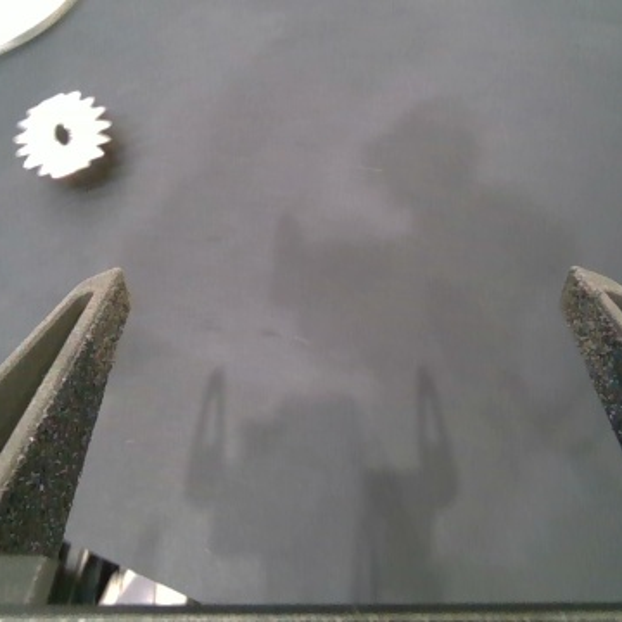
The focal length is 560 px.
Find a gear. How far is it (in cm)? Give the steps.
Location: (61, 140)
Opposite edges: (21, 156), (101, 116)
Span in pixels = √((101 - 21)² + (156 - 116)²) = 89 px
Real span ≈ 4.5 cm
Depth = focal length × real span / span in pixels = 560 × 4.5 / 89 = 28.3 cm
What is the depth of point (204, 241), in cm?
29.6
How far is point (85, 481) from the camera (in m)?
0.282
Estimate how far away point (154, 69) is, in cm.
30.9
